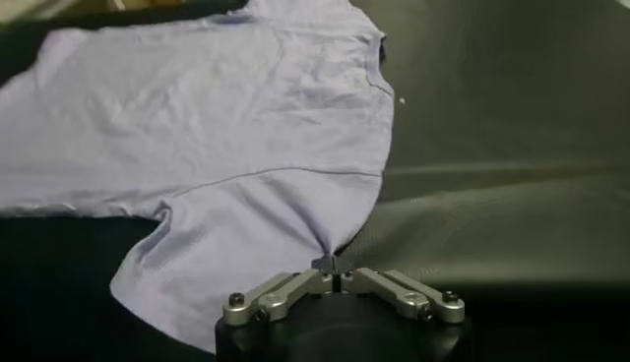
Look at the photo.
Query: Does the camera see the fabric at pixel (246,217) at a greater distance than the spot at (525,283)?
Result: Yes
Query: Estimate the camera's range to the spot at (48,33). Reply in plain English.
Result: From where the picture was taken, the spot at (48,33) is about 0.544 meters away.
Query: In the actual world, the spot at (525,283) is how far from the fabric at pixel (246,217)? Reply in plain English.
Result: A string stretched from the spot at (525,283) to the fabric at pixel (246,217) would measure 0.211 meters.
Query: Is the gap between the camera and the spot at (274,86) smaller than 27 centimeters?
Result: No
